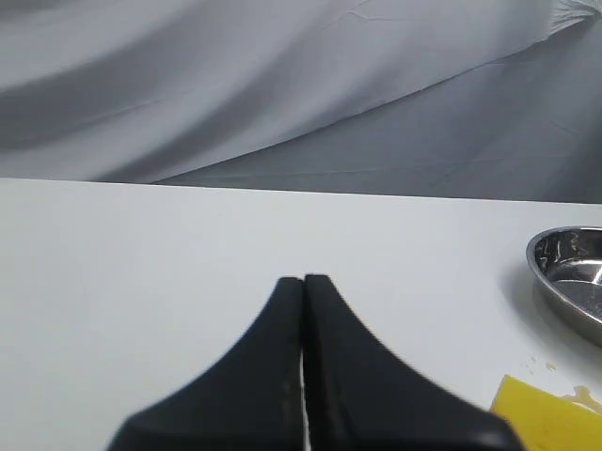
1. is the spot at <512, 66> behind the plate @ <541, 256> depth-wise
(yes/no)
yes
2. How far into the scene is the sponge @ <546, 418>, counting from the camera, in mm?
268 mm
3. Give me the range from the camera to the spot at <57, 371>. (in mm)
365 mm
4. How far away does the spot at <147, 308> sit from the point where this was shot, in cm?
43.6 cm
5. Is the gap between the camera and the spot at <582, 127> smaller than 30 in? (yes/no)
no
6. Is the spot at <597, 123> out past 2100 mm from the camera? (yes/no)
no
